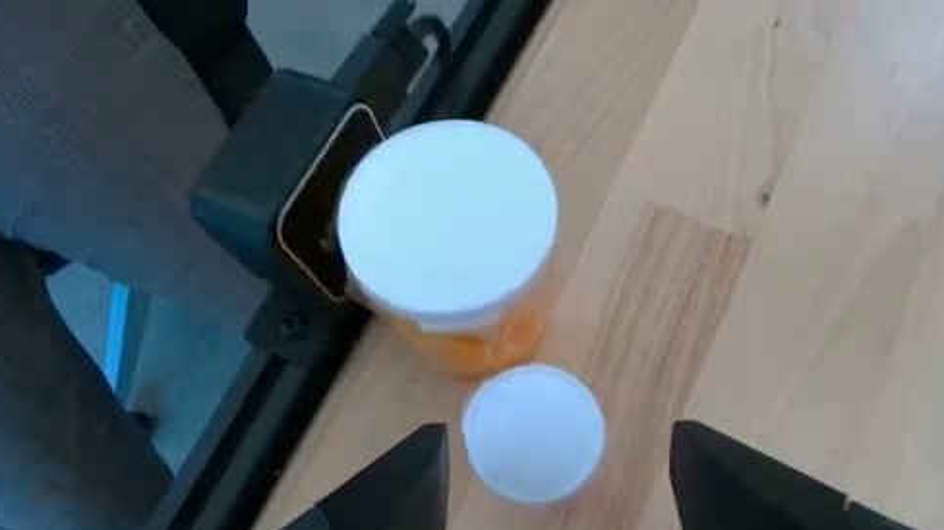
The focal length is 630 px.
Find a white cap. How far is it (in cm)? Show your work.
Position in the image: (447, 204)
Endpoints: (339, 225), (556, 225)
Apparent size = 556 - 339 = 217 px
Real size ~ 4.5 cm
Depth = focal length * real size / apparent size = 630 * 4.5 / 217 = 13.1 cm
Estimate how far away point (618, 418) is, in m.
0.181
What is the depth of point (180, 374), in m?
1.003
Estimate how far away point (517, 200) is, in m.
0.128
